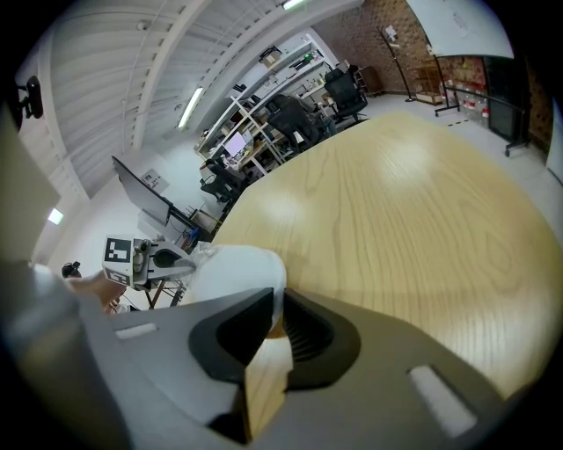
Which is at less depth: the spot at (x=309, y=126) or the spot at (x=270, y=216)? The spot at (x=270, y=216).
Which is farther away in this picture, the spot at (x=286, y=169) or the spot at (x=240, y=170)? The spot at (x=240, y=170).
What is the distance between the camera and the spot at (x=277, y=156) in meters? 3.0m.
